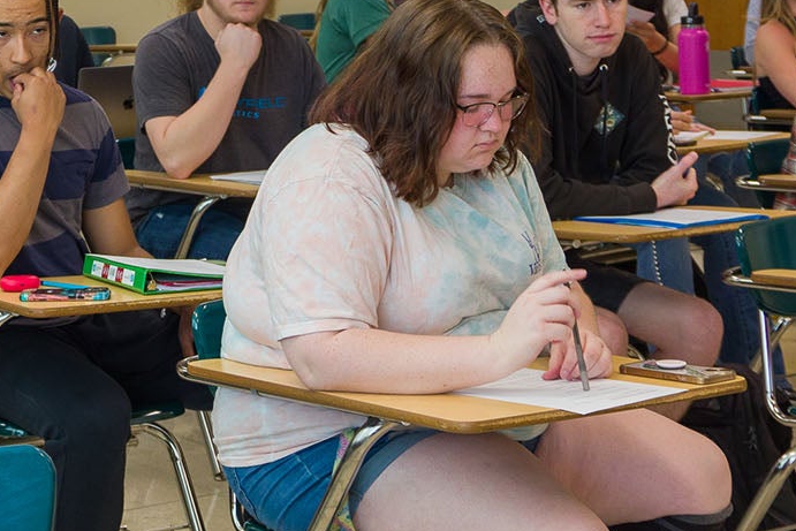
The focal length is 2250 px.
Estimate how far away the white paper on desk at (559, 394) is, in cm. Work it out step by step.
Edges: (458, 390), (685, 390)
Real size ≈ 30.7 cm
Size in the image = 685 - 458 = 227 px
Distance = focal length * real size / size in the image = 2250 * 30.7 / 227 = 304.3 cm
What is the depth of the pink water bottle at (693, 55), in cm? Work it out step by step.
Edges: (692, 3), (694, 96)
Real size ≈ 32.0 cm
Size in the image = sqrt((694 - 692)^2 + (96 - 3)^2) = 93 px
Distance = focal length * real size / size in the image = 2250 * 32.0 / 93 = 774.2 cm
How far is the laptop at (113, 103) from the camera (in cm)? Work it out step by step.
Edges: (118, 64), (118, 137)
Real size ≈ 22.1 cm
Size in the image = 137 - 64 = 73 px
Distance = focal length * real size / size in the image = 2250 * 22.1 / 73 = 681.2 cm
